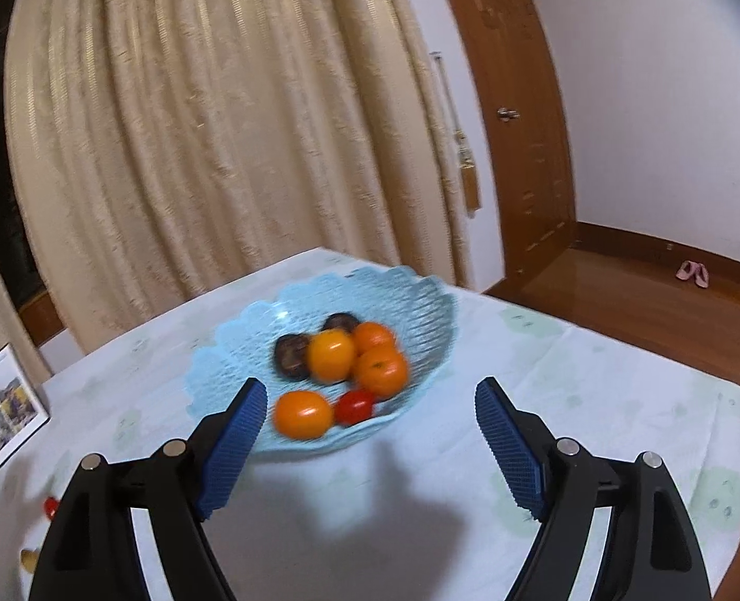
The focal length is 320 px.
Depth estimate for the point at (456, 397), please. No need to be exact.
0.22 metres.
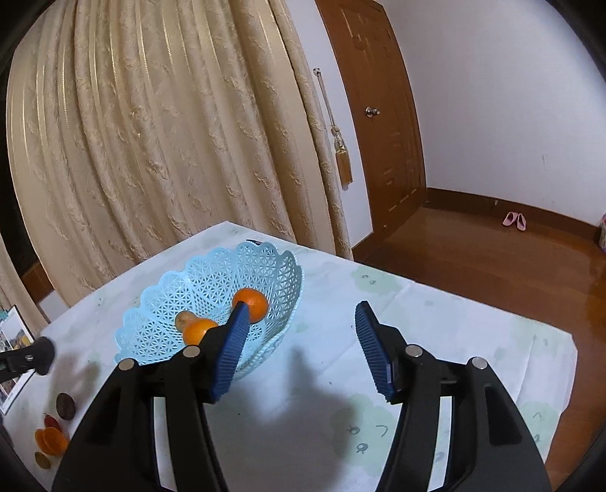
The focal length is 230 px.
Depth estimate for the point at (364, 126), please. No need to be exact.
1.31 metres.
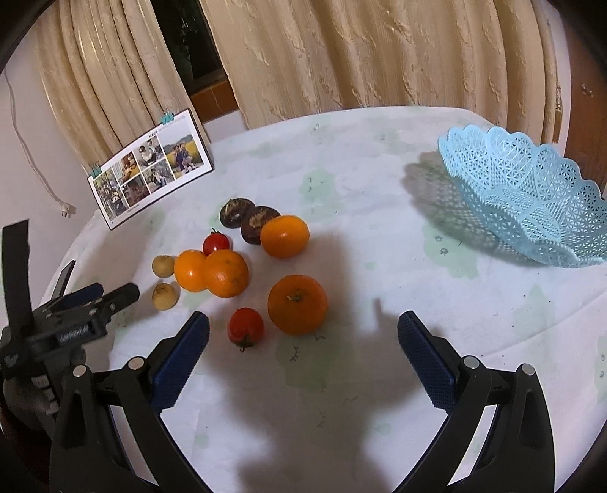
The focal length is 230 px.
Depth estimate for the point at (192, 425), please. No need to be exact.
0.12 metres.
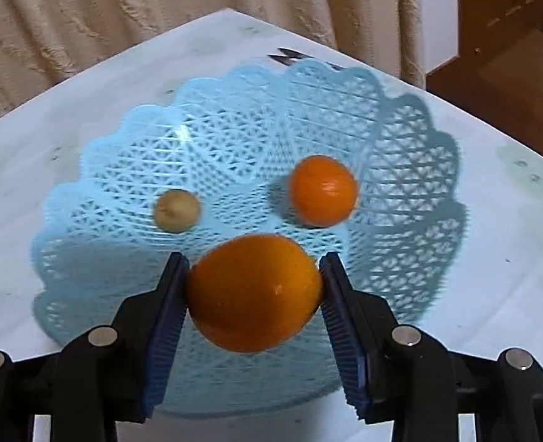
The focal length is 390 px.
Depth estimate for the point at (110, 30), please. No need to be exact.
0.61 metres.
